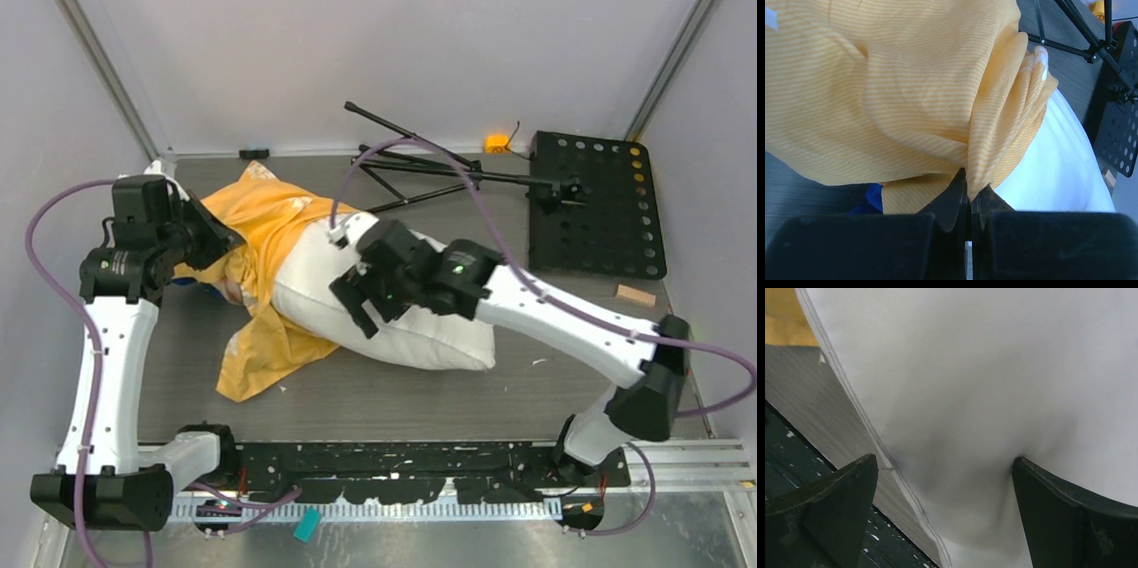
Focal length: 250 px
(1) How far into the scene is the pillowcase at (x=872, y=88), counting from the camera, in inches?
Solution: Roughly 5.6 inches.
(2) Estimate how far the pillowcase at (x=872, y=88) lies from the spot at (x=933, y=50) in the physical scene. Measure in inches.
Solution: Roughly 1.8 inches.
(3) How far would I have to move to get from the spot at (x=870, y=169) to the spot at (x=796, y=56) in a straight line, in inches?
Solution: Roughly 2.9 inches.
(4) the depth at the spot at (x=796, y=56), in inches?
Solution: Roughly 5.5 inches.
